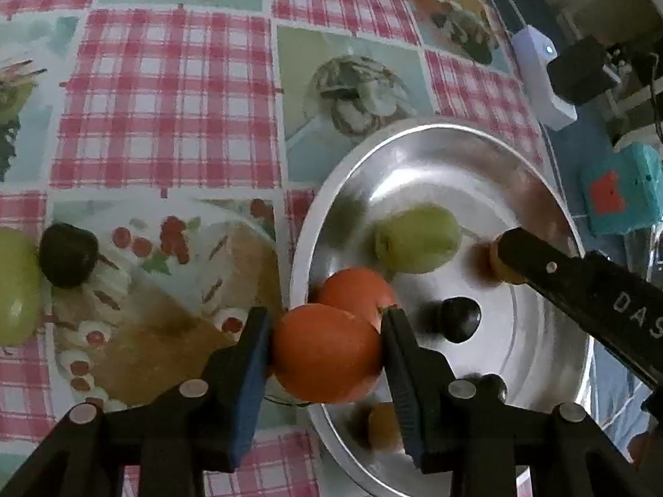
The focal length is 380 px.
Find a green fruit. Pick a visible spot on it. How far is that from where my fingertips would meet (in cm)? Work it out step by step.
Where the fingertips would meet: pixel (322, 316), depth ≈ 13.1 cm
Green fruit: pixel (420, 239), depth ≈ 18.5 cm
Forward = object depth − fingertip depth = 18.5 − 13.1 = 5.4 cm
Right of the fingertips ≈ 4.9 cm
Down from the fingertips ≈ -2.4 cm
Distance = √(forward² + right² + down²) = √(5.4² + 4.9² + (-2.4)²) = 7.7 cm
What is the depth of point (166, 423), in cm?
6.2
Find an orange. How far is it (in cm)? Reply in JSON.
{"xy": [324, 349], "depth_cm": 10.1}
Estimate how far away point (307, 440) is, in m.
0.167
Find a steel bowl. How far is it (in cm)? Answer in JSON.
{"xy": [450, 164], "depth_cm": 23.7}
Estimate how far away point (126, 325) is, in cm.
15.2
